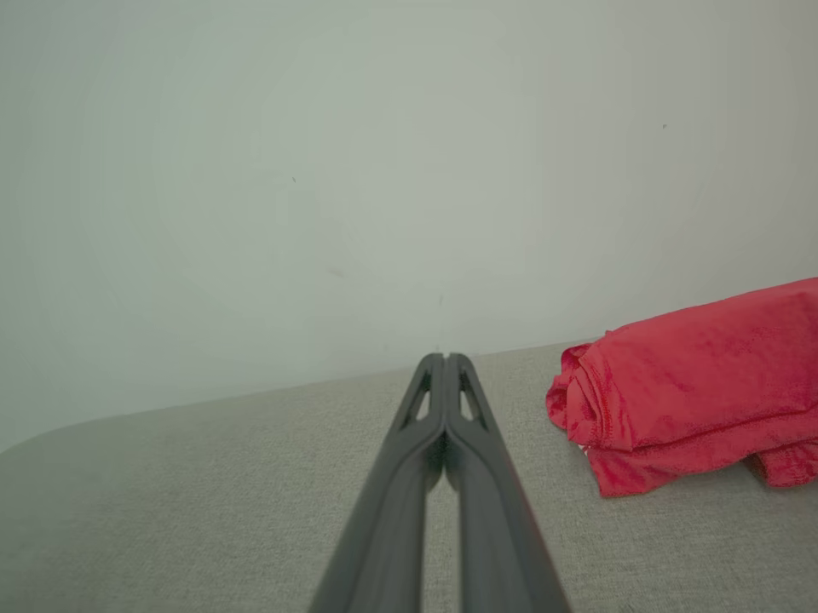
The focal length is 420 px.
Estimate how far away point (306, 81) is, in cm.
61.1
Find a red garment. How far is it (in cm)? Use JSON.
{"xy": [805, 375], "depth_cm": 22.9}
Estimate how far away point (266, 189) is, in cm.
67.3
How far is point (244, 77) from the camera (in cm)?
61.6
